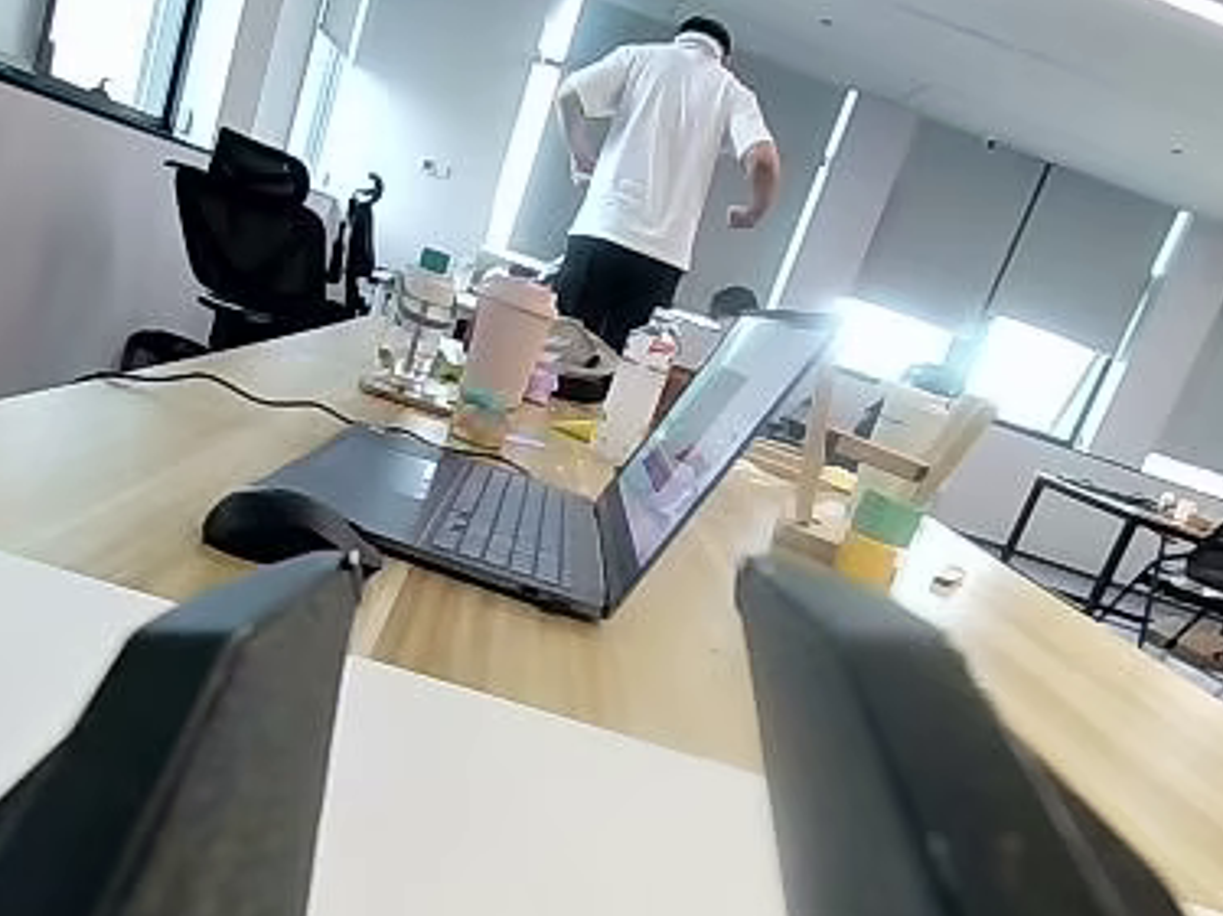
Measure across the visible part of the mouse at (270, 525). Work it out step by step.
True size ≈ 7.6 cm
Edge pixels: (207, 518), (359, 536)
Size in pixels = √((359 - 207)² + (536 - 518)²) = 153 px
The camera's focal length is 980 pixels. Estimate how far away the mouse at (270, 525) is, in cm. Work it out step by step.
Depth = focal length × true size / size in pixels = 980 × 7.6 / 153 = 48.7 cm
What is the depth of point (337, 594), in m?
0.095
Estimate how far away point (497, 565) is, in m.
0.575
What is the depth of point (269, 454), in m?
0.660
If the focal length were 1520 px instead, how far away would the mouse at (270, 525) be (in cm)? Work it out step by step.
Depth = focal length × true size / size in pixels = 1520 × 7.6 / 153 = 75.5 cm
